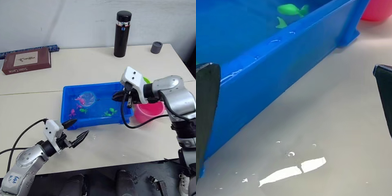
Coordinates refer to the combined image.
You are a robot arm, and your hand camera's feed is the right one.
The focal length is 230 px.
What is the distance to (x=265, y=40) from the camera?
0.448 ft

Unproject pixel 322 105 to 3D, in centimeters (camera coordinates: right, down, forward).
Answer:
(2.7, 0.7, 22.4)

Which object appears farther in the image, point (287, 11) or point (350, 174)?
point (287, 11)

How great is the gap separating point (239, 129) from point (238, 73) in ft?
0.265

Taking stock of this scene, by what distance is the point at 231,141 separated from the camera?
18.3 centimetres

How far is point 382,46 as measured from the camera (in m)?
0.307

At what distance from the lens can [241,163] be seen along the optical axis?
176 millimetres

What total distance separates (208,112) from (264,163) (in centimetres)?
10.8

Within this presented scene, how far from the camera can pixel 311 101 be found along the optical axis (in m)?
0.225

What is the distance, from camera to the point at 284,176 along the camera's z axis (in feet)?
0.581

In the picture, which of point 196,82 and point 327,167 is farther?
point 327,167

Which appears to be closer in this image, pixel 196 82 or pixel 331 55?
pixel 196 82

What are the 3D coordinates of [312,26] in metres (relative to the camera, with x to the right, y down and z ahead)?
(0.012, -0.049, 0.157)

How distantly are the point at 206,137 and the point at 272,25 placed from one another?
200 mm

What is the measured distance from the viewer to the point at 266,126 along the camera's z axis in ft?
0.654

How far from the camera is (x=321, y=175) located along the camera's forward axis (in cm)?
18.3

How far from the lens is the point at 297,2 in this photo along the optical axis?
28.9 cm

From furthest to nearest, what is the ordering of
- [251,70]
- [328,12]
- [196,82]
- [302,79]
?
[302,79] > [328,12] > [251,70] > [196,82]

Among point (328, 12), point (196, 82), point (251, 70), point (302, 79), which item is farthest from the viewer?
point (302, 79)

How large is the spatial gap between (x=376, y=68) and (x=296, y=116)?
0.396 ft

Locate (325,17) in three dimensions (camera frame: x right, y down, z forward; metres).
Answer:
(0.023, -0.059, 0.168)
